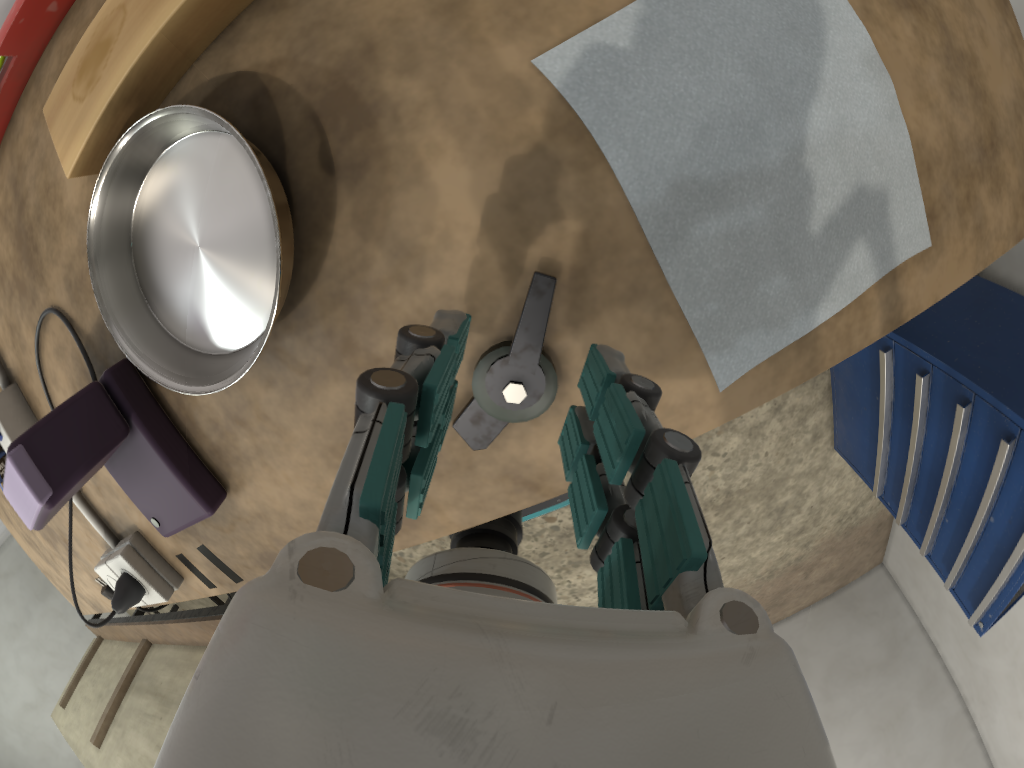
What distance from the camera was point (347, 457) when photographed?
0.075 m

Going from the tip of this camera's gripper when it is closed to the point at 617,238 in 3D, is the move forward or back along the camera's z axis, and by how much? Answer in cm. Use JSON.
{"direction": "forward", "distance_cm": 3.6}

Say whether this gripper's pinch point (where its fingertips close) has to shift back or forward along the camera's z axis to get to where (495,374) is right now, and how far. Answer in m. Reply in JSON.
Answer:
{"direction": "forward", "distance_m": 0.054}

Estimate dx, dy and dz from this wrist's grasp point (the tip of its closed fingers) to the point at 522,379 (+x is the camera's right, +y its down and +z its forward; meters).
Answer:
(0.003, -0.010, 0.055)

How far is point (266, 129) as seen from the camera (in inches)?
6.23

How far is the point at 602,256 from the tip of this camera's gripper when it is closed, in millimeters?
90

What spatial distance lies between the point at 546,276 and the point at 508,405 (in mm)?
68

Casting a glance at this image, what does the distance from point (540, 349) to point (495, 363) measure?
0.023m

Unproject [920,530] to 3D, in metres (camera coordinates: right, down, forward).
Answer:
(1.238, 0.444, 0.769)

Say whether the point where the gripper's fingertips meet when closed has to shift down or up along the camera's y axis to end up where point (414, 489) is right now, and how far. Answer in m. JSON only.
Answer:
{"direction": "down", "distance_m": 0.022}

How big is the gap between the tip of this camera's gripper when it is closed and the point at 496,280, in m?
0.075

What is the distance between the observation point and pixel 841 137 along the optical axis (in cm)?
14.8

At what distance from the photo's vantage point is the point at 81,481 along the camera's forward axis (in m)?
0.163

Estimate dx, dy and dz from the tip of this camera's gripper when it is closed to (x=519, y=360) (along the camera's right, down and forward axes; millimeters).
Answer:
(2, -20, 51)

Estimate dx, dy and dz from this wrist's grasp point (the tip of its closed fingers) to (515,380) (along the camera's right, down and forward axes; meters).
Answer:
(0.000, -0.010, 0.056)

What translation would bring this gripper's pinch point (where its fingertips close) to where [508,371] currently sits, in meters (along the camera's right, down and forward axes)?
(-0.004, -0.014, 0.054)

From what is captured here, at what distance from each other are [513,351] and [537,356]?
1.2 centimetres

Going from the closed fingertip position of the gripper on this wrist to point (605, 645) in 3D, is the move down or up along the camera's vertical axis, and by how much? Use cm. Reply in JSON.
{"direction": "down", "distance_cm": 2.5}

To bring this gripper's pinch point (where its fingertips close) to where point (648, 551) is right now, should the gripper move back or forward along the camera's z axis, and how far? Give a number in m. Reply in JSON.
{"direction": "back", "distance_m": 0.065}

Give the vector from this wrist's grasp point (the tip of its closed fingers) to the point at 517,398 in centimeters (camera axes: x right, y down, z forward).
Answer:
(0.1, -0.1, 5.6)
